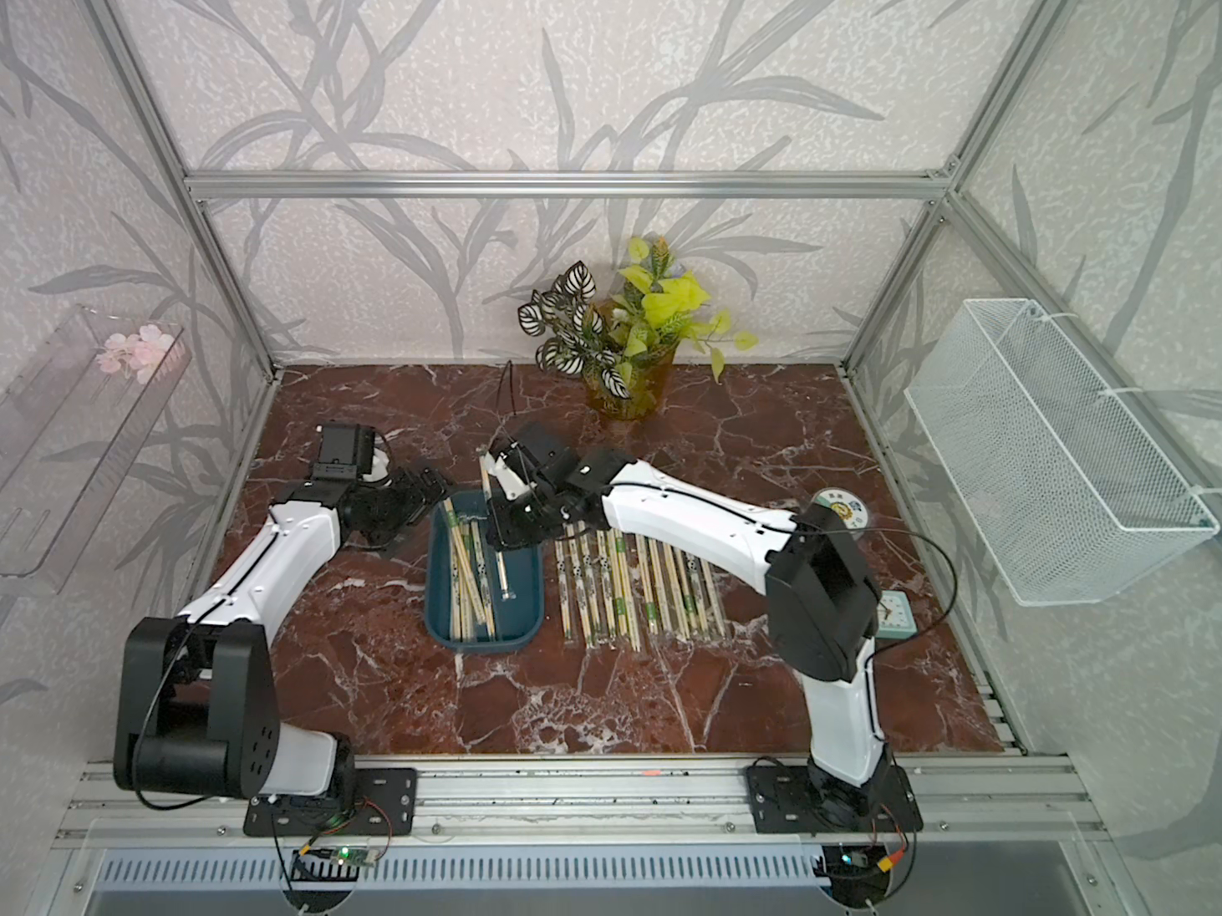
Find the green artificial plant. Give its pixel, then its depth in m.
(652, 307), 0.978 m
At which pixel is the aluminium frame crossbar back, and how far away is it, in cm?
(205, 186), 94.4 cm
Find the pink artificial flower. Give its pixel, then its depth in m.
(139, 355), 0.779 m
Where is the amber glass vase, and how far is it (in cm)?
(646, 377), 118.3 cm
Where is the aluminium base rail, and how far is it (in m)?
(956, 802), 0.760 m
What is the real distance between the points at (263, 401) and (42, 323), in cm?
51.6
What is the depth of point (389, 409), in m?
1.155
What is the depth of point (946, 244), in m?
1.006
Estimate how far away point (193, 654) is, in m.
0.464
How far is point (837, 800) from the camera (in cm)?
64.7
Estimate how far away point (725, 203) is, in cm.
101.8
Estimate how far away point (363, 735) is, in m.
0.806
